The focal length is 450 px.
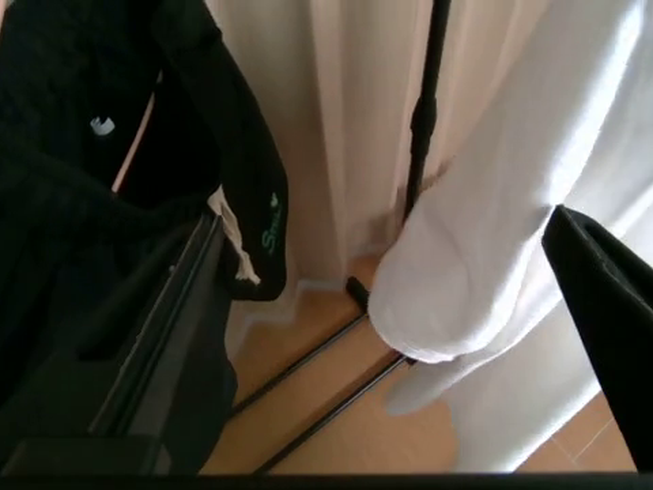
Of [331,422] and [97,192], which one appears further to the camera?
[331,422]

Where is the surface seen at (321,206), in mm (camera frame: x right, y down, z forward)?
(-9, -92, 1057)

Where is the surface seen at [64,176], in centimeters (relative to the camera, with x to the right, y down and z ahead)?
(-13.3, -3.5, 23.1)

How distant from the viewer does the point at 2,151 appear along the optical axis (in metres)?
0.216

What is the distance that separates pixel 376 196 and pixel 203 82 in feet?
2.450

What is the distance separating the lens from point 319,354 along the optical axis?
1270 millimetres

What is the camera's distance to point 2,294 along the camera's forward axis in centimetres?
22.7

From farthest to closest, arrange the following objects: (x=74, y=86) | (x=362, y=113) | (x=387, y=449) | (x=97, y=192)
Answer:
(x=387, y=449) > (x=362, y=113) > (x=74, y=86) > (x=97, y=192)

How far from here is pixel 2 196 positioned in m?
0.221

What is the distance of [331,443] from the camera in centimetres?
113.5

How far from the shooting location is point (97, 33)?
0.324m

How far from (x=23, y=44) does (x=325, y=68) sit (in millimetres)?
560

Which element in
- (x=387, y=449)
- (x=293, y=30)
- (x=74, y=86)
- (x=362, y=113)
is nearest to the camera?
(x=74, y=86)

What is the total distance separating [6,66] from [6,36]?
0.018 meters

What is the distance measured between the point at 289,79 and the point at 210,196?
0.472m

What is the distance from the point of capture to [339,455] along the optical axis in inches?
43.95

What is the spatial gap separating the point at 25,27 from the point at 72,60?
37 mm

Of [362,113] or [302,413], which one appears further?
[302,413]

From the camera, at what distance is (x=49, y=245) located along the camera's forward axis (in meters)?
0.242

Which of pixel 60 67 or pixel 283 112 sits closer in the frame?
pixel 60 67

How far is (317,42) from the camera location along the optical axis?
72.2cm

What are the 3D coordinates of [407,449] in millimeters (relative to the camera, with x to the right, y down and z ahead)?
(207, 521, 1105)

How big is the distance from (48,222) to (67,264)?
0.030m
